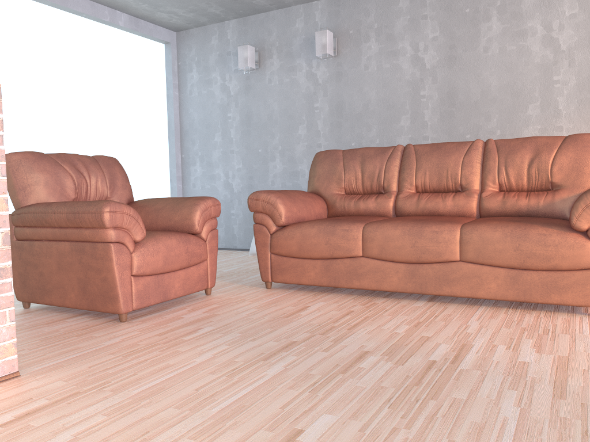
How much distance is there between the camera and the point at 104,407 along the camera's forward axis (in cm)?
158

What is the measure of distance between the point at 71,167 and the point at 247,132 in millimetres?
2557

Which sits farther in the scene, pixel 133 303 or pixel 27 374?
pixel 133 303

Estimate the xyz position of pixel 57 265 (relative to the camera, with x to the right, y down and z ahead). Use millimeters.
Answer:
(-1261, 235, 2718)

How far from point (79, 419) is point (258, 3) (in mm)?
4413

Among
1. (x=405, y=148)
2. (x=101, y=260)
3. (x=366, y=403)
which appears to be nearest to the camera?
(x=366, y=403)

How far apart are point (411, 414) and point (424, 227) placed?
1.51m

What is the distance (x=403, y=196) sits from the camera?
3529 millimetres

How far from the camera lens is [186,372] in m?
1.86

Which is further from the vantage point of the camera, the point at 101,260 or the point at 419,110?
the point at 419,110

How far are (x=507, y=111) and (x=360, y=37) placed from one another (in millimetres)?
1511

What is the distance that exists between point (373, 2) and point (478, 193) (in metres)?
2.32

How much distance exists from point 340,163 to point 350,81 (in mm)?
1332

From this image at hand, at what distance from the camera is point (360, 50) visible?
4766mm

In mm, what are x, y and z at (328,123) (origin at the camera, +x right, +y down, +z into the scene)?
(328, -950, 4969)

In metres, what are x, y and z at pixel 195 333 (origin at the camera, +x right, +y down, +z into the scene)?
(-0.46, 0.52, 2.38)

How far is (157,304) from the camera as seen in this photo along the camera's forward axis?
300 centimetres

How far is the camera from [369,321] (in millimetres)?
2510

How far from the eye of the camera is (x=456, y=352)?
201cm

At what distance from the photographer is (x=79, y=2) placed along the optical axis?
4680 millimetres

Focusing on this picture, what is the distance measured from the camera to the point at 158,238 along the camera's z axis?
2812 millimetres

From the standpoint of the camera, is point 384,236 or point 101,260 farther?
point 384,236

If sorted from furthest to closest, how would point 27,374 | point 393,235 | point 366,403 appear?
point 393,235, point 27,374, point 366,403
